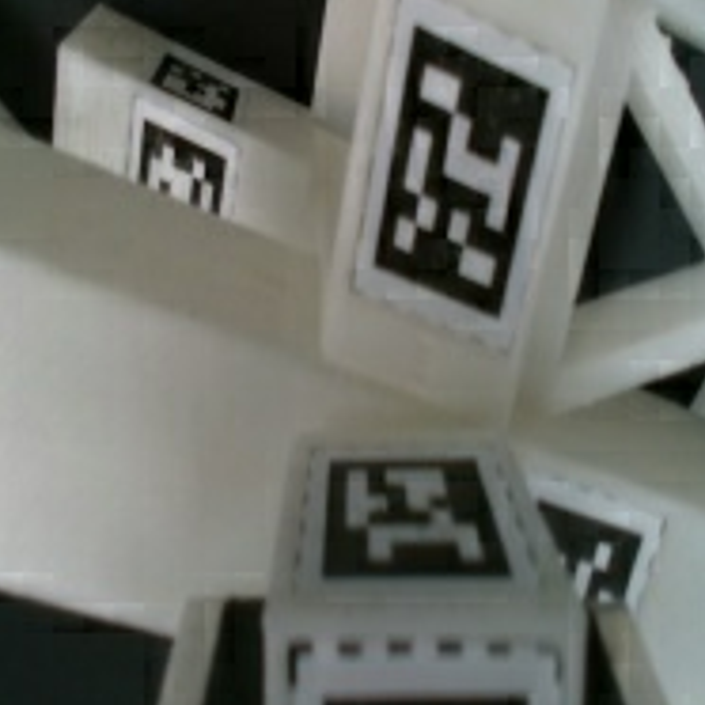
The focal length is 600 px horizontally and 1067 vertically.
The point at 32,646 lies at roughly 9 in from the camera.
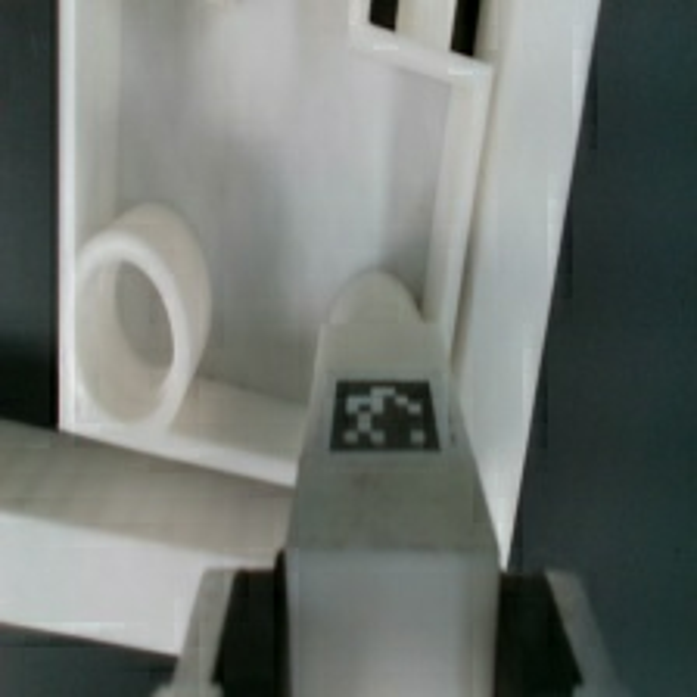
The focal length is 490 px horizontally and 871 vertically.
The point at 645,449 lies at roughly 7 in from the camera.
